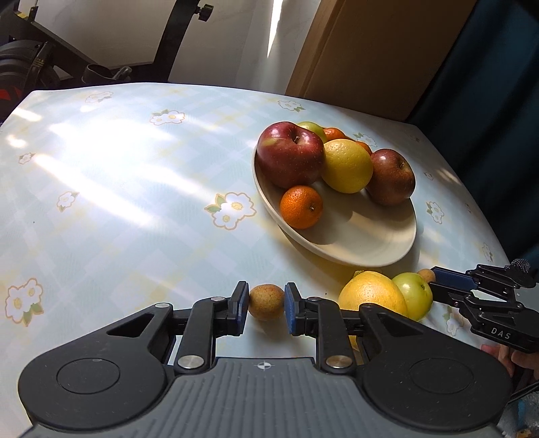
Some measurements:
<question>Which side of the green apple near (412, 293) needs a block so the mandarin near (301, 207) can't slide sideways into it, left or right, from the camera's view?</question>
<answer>Left</answer>
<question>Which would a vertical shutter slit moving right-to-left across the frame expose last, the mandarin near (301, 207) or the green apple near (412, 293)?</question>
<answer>The mandarin</answer>
